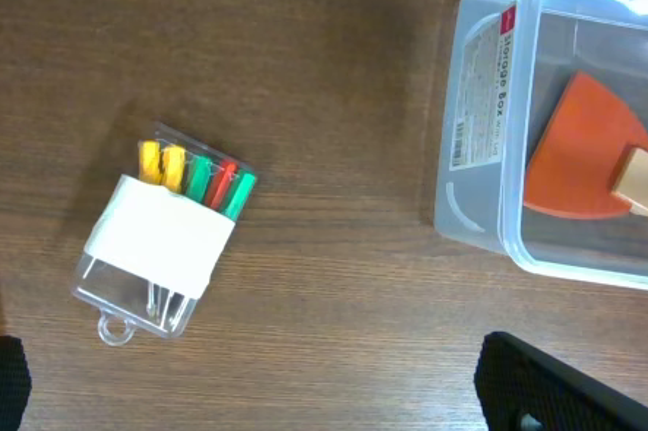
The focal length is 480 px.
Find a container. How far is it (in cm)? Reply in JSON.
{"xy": [164, 227], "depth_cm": 26.5}
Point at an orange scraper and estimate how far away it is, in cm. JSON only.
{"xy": [600, 177], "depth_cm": 31.1}
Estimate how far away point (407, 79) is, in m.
0.31
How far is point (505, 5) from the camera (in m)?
0.23
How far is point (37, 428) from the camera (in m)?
0.28
